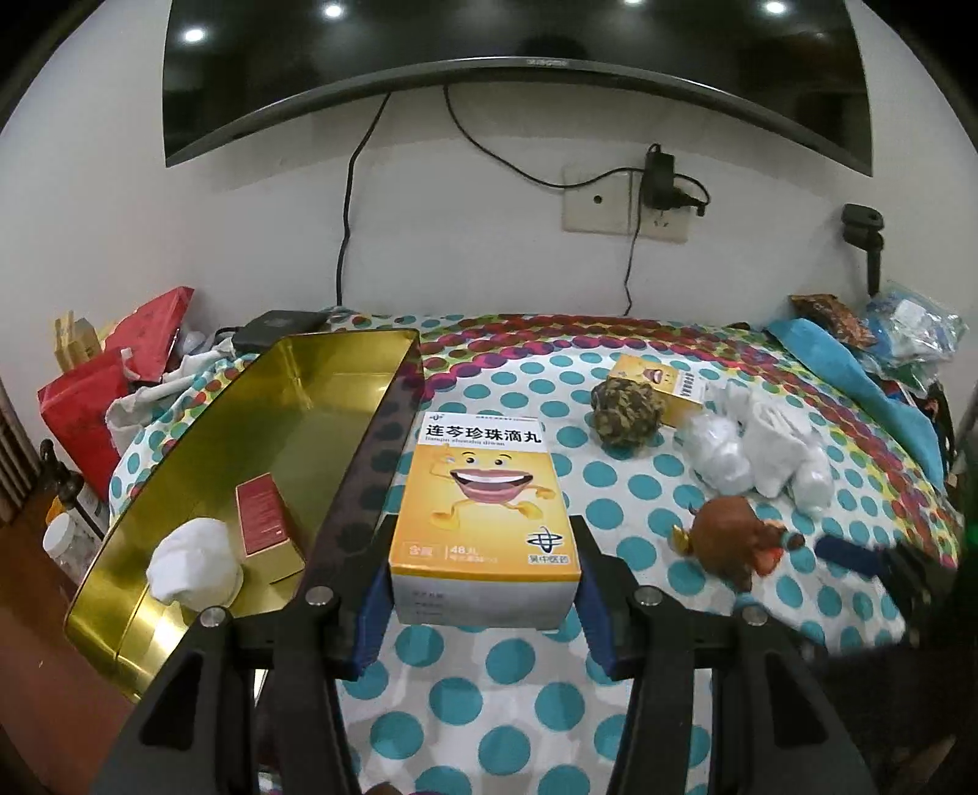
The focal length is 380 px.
Query: In comparison to the yellow medicine box at pixel (486,508), how is the gold tin at pixel (257,441) placed relative to the camera: farther or closer?
Result: farther
Query: I need the red box at pixel (263,520) at the doll. Do I move it left or right in the picture?
Result: right
Query: Tell me which way the gold tin at pixel (257,441) should move sideways to be centred in the frame.
Result: right
Query: Depth check: is the gold tin at pixel (257,441) closer to or farther from the camera than the doll is? Answer closer or farther.
Result: farther
Query: Is a gripper opening of 80 millimetres too small to fit around the yellow medicine box at pixel (486,508)?
Result: no
